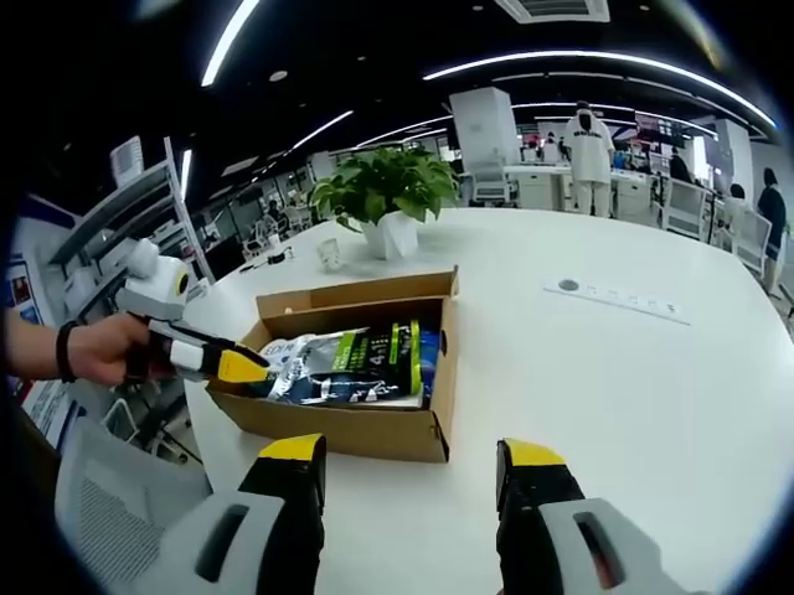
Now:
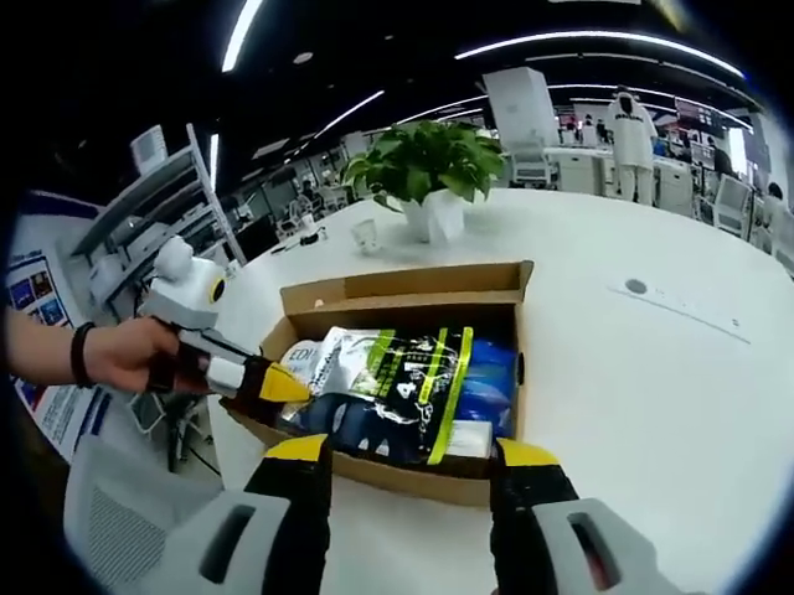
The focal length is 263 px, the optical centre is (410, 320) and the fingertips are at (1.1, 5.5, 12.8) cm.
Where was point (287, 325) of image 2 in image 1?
[262, 327]
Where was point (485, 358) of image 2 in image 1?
[424, 342]
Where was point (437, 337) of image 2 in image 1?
[390, 332]
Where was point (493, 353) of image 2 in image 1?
[429, 338]
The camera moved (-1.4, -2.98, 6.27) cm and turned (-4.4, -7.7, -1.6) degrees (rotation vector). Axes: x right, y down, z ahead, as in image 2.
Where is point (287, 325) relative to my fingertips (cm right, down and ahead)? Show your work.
Match in image 1: (262, 327)
Lens distortion: noticeable, but triangulation still works here
Corrected for the turn = (262, 327) rotated by (4.4, 7.7, 1.6) degrees = (305, 304)
Parallax in y = 304 - 325 = -21 px
Pixels from centre = 304 - 320 = -16 px
Depth = (focal length * move down - pixels from centre * move ahead) / parallax = (263 * (-2.98) - (-16) * 6.27) / (-21) = (-783.74 - (-100.32)) / (-21) = -683.42 / (-21) = 32.5 cm
Right of the camera: about -16.5 cm
Down from the camera: about 0.7 cm
From the fingertips = (right, down, depth) - fingertips = (-16.5, 0.7, 32.5) - (1.1, 5.5, 12.8) = (-17.6, -4.8, 19.7) cm
If I closed now, would that point be between the fingertips? no
